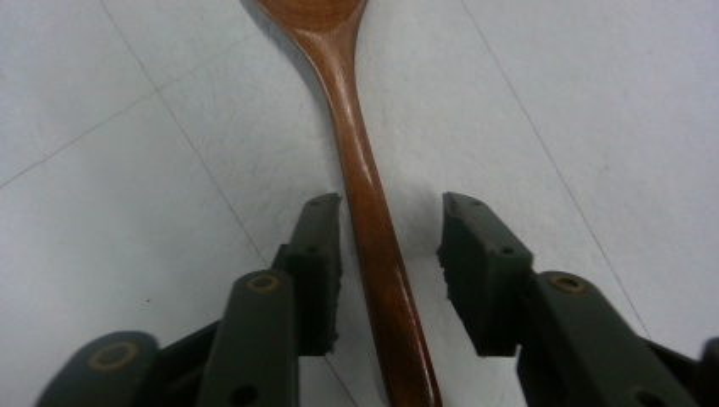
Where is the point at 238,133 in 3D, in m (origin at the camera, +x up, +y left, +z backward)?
(0.021, 0.037, -0.113)

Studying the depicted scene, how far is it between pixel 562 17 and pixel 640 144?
0.05 meters

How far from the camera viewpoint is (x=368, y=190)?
0.10 meters

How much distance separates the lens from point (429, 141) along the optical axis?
11.5 centimetres

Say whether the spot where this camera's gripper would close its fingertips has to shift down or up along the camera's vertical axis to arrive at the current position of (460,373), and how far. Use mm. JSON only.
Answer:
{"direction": "down", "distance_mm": 51}

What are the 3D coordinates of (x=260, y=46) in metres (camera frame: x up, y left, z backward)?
(0.047, 0.030, -0.111)

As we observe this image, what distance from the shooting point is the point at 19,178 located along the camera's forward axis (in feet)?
0.37

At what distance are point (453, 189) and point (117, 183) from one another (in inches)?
4.13

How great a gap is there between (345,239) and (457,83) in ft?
0.20

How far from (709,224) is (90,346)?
0.563 feet

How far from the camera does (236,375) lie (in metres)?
0.05

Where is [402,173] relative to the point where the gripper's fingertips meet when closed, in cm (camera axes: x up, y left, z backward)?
(1.6, -0.5, -0.4)

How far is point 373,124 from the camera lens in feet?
0.38

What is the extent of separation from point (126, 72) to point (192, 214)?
0.155ft

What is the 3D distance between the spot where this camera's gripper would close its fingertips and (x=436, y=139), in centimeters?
3.1

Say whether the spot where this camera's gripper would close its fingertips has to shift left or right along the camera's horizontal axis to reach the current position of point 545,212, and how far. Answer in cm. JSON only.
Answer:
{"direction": "right", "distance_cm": 5.2}

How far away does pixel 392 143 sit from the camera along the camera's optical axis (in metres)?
0.12

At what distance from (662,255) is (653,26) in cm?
7.4

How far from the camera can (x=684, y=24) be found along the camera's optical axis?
11.5 cm

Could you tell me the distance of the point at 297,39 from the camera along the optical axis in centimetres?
10.8

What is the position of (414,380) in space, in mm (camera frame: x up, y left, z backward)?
(-46, -15, -96)

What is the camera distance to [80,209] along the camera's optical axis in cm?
11.4
